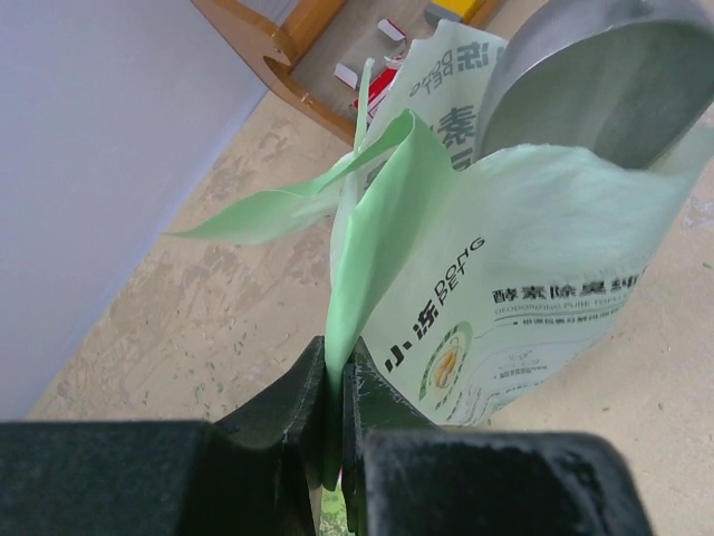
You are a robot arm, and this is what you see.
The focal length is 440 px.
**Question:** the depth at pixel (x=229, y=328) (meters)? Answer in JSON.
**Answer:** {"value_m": 0.494}

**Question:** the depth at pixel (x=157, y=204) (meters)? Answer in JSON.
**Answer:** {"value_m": 0.541}

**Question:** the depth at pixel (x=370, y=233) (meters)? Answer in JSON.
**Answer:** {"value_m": 0.114}

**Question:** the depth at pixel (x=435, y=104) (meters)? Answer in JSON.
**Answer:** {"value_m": 0.191}

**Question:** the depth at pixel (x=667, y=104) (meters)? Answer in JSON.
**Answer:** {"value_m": 0.146}

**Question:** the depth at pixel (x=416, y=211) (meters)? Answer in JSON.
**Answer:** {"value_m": 0.134}

